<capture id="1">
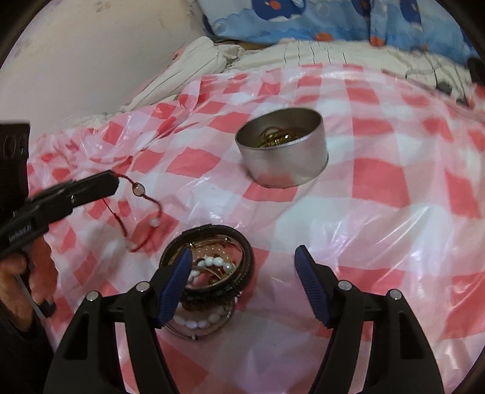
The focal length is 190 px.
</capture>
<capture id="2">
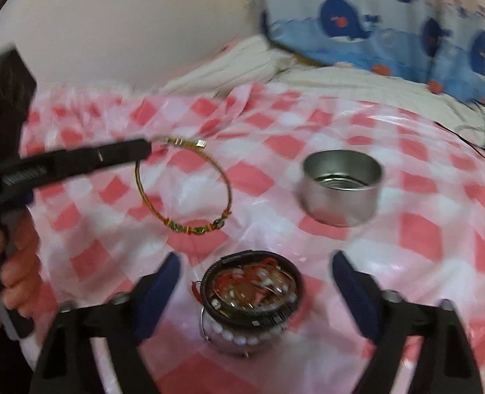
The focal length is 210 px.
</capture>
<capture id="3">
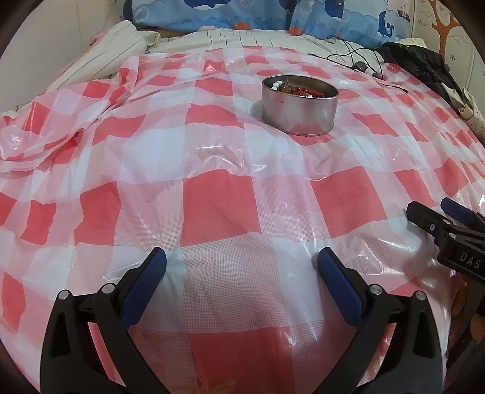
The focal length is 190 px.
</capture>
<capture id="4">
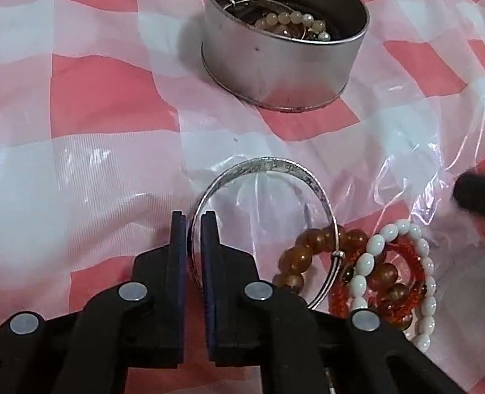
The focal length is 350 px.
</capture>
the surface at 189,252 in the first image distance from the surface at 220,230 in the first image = 49 mm
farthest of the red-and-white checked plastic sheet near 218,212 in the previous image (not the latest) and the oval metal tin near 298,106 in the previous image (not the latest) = the oval metal tin
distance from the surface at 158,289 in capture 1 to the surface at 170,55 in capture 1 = 985 mm
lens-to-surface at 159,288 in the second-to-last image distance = 89 mm
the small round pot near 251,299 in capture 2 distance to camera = 141 mm
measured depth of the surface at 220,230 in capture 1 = 158 mm
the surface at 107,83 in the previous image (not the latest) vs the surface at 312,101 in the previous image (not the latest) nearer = the surface at 312,101 in the previous image (not the latest)
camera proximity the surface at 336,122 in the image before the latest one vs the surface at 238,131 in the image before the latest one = the surface at 238,131 in the image before the latest one
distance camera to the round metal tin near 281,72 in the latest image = 171 mm
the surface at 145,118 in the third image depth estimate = 176 mm
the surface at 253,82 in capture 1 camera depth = 436 mm
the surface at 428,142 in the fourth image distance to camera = 188 mm
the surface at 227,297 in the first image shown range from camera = 116 mm
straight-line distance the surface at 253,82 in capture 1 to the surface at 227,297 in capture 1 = 512 mm
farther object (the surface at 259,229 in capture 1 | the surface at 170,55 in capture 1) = the surface at 170,55 in capture 1
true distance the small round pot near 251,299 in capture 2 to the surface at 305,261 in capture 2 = 68 mm
